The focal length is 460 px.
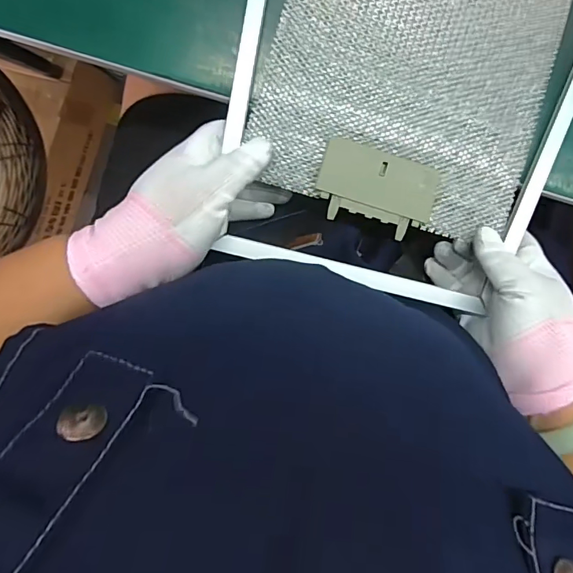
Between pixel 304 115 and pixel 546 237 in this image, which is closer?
pixel 304 115

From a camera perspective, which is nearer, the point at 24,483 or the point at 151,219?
the point at 24,483

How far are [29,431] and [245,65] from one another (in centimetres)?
23.8

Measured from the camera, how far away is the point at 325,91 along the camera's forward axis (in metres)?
0.311

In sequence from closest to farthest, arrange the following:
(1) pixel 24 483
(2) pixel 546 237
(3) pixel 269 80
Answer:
(1) pixel 24 483 < (3) pixel 269 80 < (2) pixel 546 237

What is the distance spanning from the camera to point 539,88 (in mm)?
294

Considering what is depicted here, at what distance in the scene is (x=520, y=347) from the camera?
28.5 centimetres

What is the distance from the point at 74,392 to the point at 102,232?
0.121m

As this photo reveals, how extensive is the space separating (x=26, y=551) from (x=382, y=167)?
259 mm

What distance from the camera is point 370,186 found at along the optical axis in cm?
31.6

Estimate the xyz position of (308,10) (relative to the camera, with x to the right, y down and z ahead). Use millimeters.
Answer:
(15, -197, 295)

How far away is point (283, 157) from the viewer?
0.317m

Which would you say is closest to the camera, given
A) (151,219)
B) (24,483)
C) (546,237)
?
(24,483)

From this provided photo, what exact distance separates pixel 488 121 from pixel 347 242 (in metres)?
0.138

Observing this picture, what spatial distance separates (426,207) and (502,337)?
0.101 metres

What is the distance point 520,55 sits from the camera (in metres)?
0.292

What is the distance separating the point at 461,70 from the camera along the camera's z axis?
301 millimetres

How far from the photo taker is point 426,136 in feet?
1.027

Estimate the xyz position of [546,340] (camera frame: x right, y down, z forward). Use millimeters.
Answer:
(161, 31, 276)

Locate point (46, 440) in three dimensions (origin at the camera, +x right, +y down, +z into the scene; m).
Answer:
(-0.074, 0.045, 0.177)

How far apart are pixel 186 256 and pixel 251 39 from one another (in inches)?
6.06

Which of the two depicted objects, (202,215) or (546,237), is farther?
(546,237)

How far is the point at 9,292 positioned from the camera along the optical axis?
0.899 ft
